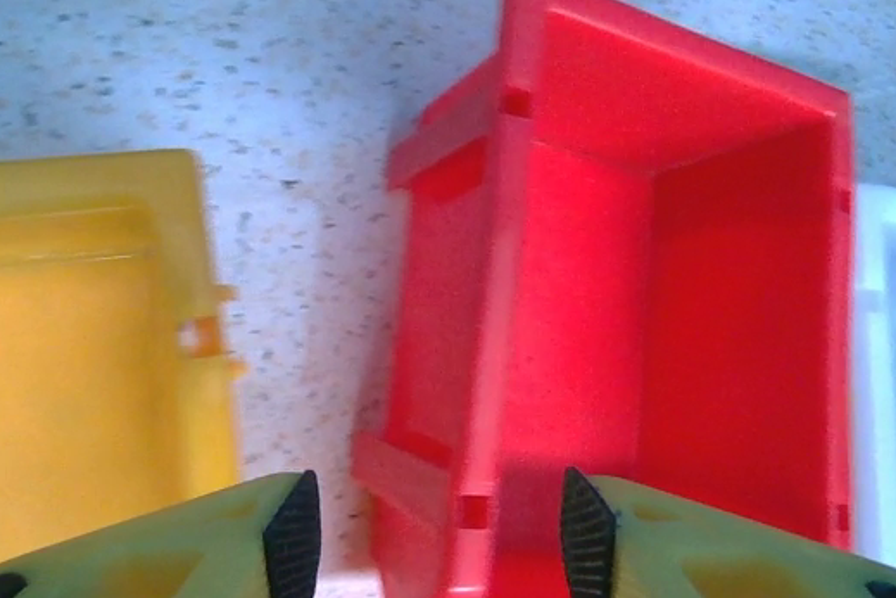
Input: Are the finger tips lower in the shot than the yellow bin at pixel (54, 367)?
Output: yes
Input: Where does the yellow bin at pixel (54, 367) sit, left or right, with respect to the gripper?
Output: left
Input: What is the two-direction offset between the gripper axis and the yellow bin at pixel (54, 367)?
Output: 103 mm to the left, 32 mm down
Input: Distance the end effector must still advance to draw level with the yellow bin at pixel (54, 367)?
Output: 76 mm
